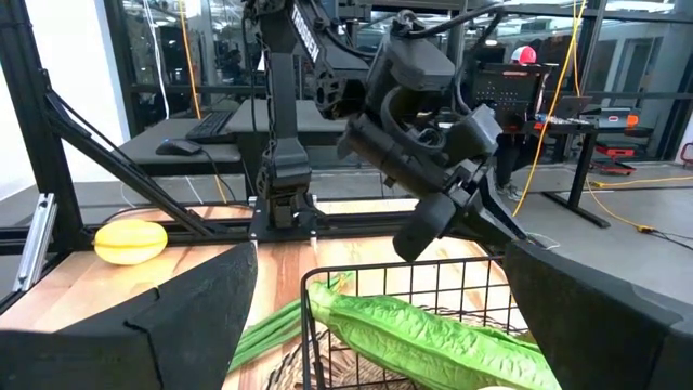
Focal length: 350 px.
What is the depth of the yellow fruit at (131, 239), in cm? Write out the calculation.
True size ≈ 7.2 cm
Edge pixels: (131, 219), (131, 264)
Apparent size = 264 − 219 = 45 px
Depth = focal length × true size ÷ apparent size = 350 × 7.2 ÷ 45 = 56.0 cm
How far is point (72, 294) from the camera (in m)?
0.479
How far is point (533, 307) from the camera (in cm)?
9.2
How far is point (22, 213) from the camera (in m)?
2.361
